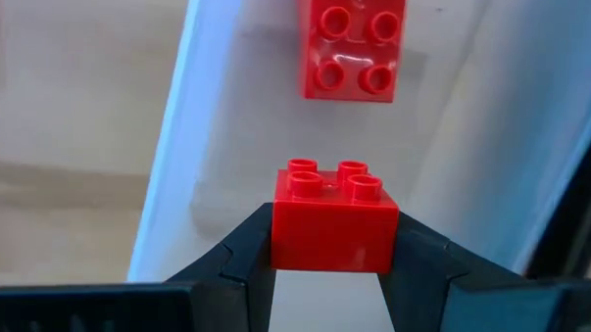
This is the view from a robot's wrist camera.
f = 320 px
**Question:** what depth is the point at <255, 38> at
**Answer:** 14.5 cm

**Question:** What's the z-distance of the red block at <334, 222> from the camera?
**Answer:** 8.3 cm

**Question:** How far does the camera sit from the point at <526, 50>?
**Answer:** 15.8 cm

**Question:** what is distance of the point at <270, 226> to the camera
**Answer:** 8.6 cm

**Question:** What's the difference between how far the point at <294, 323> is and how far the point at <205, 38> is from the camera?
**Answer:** 4.3 cm

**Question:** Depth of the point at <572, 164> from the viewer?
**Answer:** 17.4 cm

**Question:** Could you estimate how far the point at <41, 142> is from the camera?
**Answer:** 14.8 cm

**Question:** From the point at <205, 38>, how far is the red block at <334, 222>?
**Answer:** 10.6 cm

